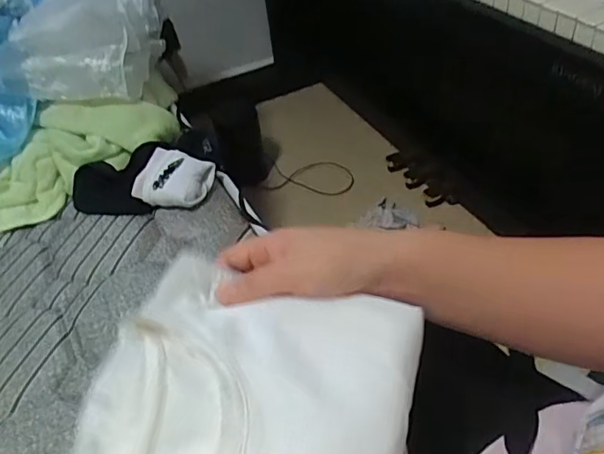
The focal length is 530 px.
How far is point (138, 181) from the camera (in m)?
0.648
